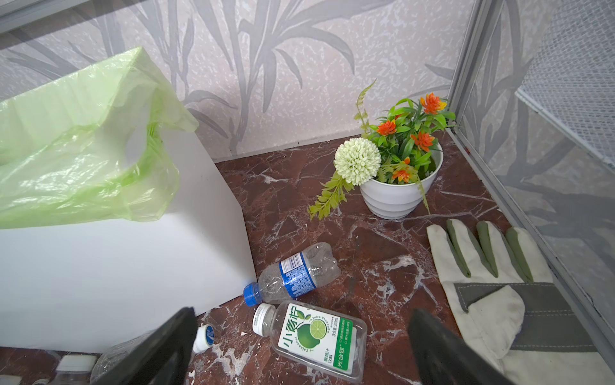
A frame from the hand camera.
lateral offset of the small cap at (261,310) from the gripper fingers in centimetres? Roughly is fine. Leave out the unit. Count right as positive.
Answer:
-5
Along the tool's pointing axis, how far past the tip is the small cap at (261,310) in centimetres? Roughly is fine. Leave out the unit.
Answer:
15
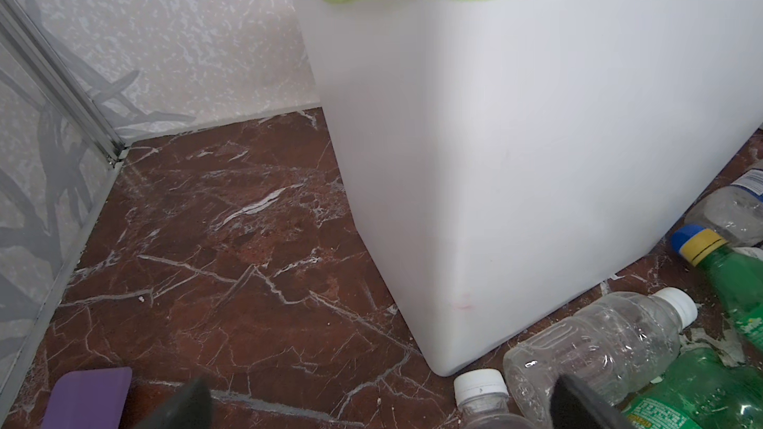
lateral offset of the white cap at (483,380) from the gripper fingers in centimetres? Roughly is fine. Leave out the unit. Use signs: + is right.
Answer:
8
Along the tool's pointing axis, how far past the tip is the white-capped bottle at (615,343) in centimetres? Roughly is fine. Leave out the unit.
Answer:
12
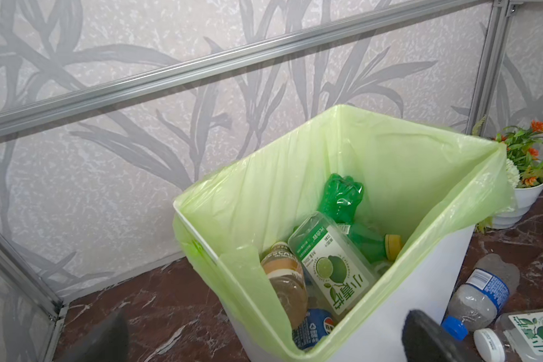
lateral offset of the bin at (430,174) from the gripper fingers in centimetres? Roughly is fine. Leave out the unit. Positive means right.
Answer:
21
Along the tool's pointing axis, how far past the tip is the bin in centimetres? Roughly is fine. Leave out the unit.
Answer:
24
